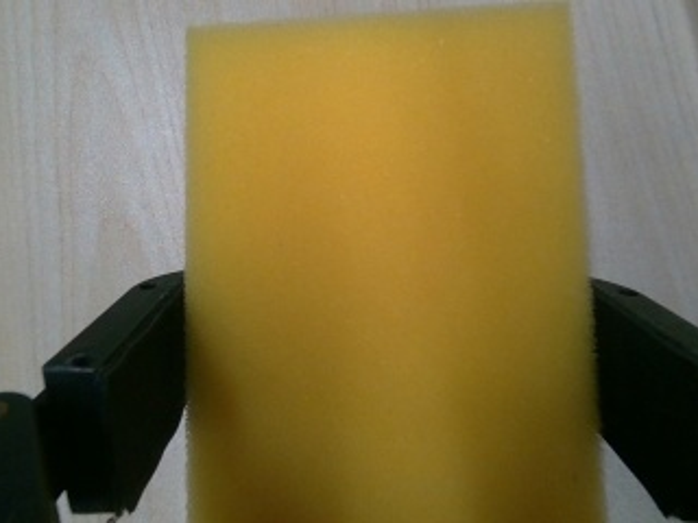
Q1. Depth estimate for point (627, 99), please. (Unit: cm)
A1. approx. 11.6 centimeters

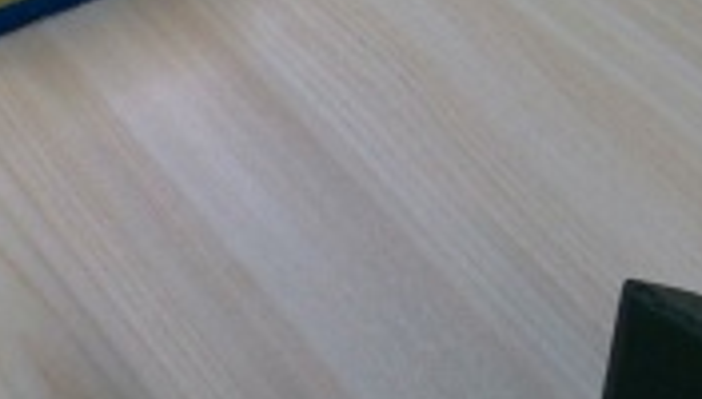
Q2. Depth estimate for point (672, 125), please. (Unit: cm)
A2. approx. 18.4 centimeters

